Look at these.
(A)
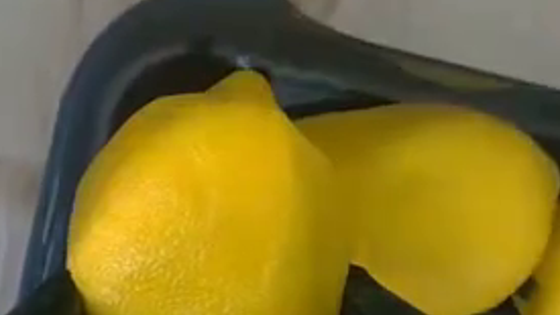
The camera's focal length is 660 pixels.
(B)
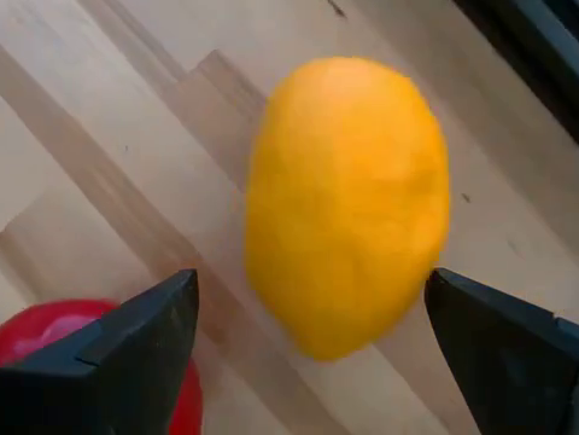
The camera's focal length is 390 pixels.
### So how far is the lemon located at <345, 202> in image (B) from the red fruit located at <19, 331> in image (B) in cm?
9.2 cm.

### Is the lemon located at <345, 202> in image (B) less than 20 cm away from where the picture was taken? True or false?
True.

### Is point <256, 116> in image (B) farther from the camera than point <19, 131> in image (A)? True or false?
False.

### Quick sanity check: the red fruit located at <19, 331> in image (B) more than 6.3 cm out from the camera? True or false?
True.

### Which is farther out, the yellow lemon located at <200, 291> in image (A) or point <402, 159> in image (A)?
Point <402, 159> in image (A).

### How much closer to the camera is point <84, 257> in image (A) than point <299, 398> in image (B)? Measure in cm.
5.0 cm.

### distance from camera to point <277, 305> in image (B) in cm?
10.7 cm.

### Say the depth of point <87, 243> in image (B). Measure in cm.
14.2 cm.

